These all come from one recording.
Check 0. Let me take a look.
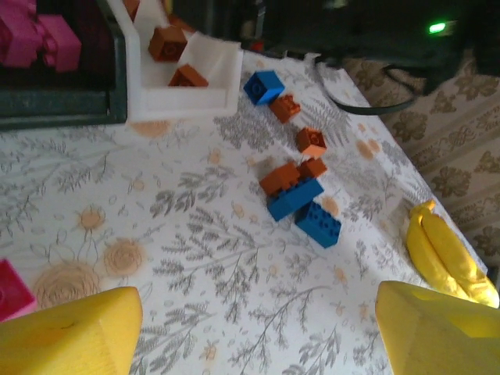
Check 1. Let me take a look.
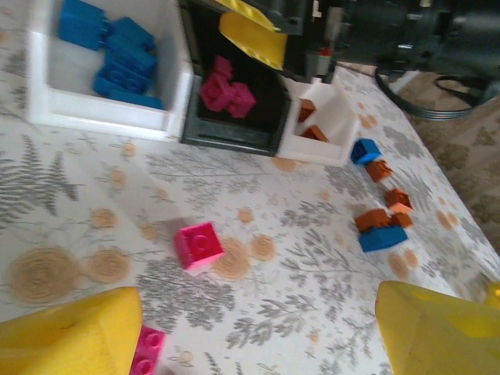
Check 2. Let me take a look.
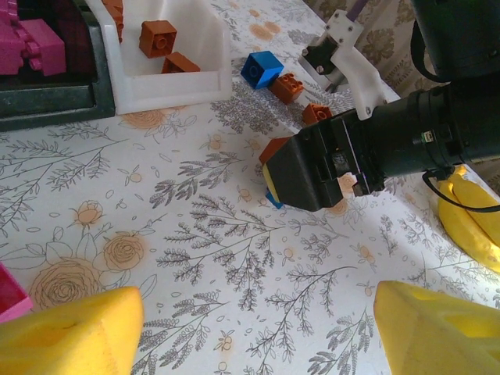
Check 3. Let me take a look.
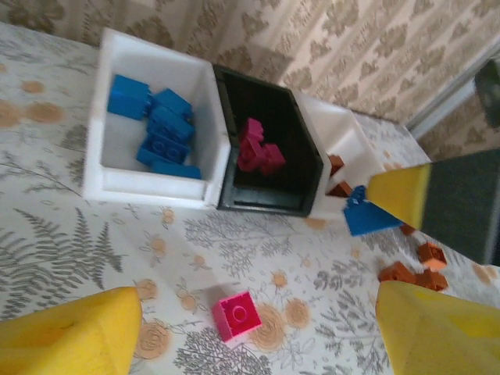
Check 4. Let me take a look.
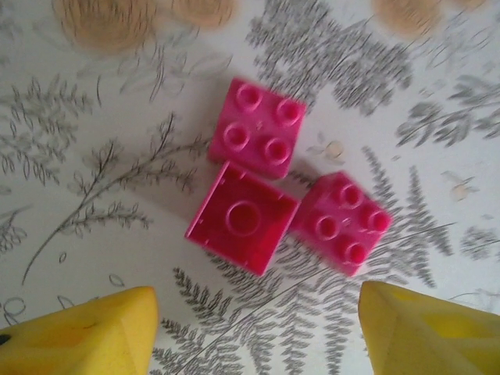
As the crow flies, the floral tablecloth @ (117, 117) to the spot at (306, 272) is 4.2 inches.
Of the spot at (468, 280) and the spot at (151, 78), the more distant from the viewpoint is the spot at (468, 280).
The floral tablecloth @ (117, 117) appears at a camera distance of 4.9 inches.
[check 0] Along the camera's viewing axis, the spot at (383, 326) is 3.5 inches out.
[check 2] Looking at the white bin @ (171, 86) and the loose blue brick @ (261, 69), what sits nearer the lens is the white bin.
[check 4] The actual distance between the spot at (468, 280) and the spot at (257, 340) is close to 4.5 inches.
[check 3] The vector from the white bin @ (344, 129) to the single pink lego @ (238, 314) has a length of 13.4 inches.
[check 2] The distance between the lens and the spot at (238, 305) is 9.1 inches.
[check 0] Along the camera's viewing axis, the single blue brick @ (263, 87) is 15.5 inches out.
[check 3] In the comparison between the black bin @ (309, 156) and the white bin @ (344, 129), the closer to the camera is the black bin.
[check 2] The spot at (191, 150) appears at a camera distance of 11.6 inches.
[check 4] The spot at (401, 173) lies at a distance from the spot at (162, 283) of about 4.9 inches.
